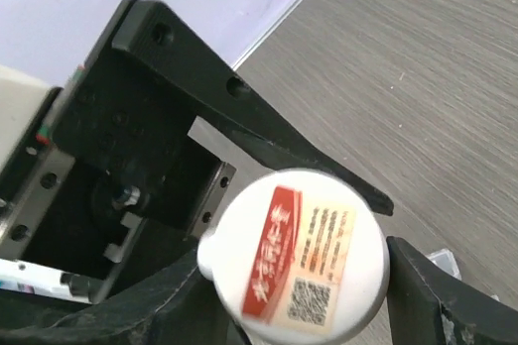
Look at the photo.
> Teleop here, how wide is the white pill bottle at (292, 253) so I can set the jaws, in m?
Approximately 0.044 m.
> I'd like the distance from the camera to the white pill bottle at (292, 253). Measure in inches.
It's roughly 4.0 in from the lens.
